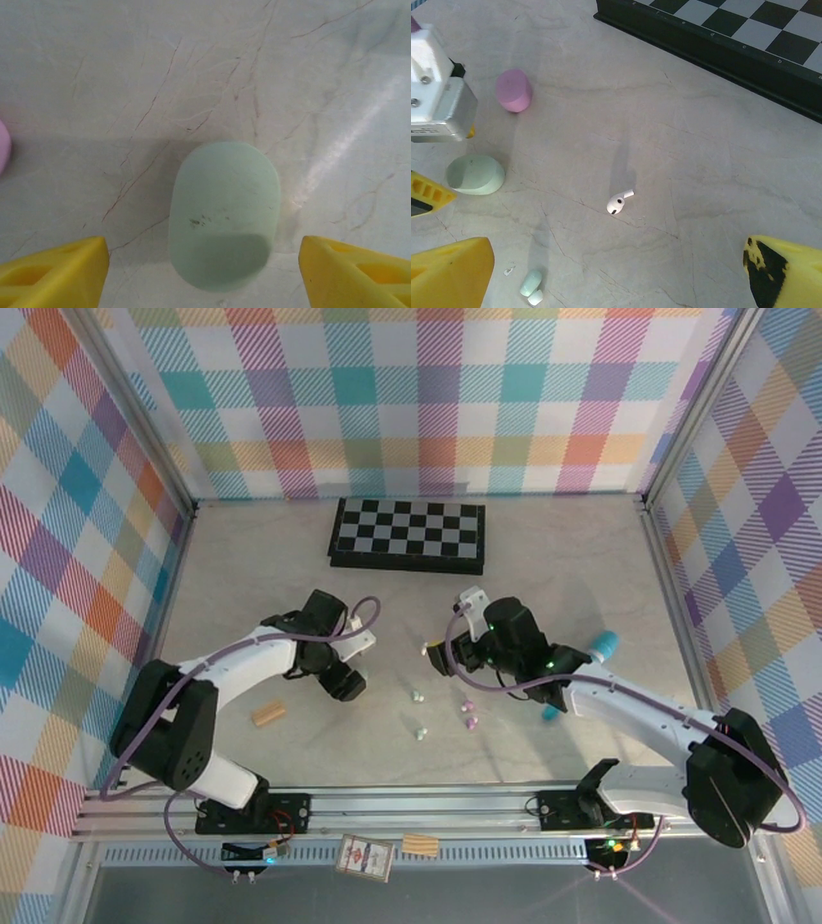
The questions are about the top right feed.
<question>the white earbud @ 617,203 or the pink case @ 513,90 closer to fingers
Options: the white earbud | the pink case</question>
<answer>the white earbud</answer>
